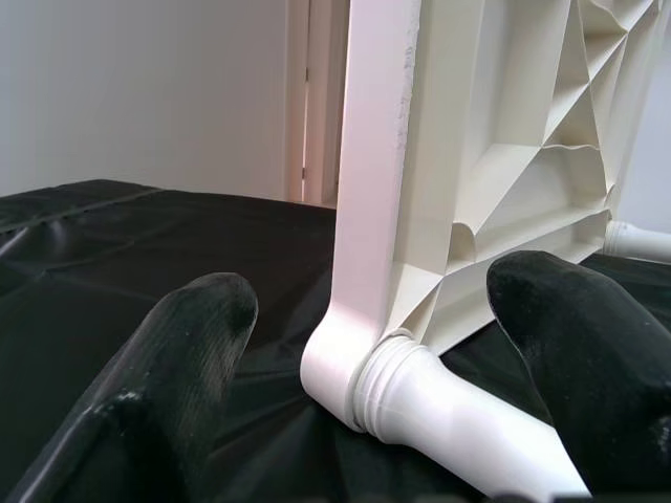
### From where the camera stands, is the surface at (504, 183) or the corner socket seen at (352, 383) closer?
The corner socket seen at (352, 383)

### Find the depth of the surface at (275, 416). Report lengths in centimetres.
21.0 cm

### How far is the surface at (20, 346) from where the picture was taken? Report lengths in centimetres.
24.7 cm

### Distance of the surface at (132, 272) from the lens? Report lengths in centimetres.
36.2 cm

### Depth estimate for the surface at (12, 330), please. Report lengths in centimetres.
26.3 cm

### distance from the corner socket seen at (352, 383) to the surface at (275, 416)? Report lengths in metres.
0.045 m

